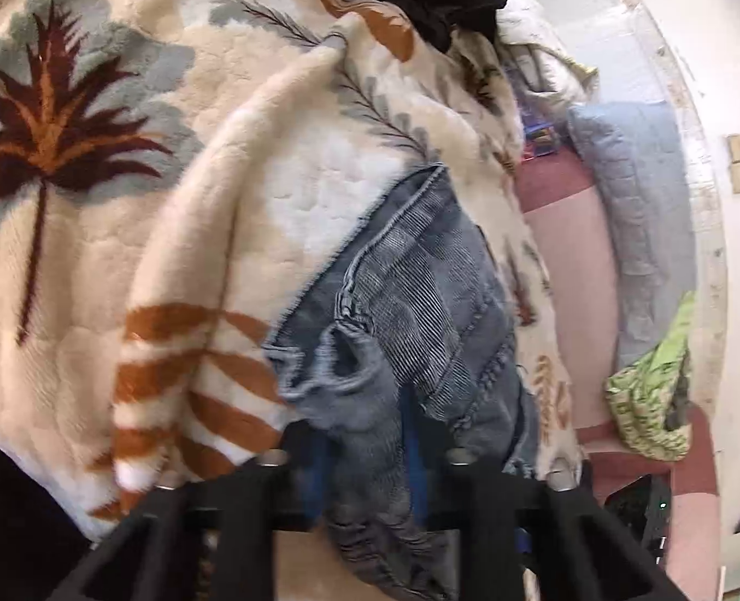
1. Could you estimate how far the surface at (444, 23) is from the camera?
0.347 m
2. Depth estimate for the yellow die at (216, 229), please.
I don't see any yellow die in this image.
3. Please estimate how far the leaf-print blanket at (92, 259) lies from the surface at (118, 137).
0.042 m
4. Point to the jeans.
(420, 314)
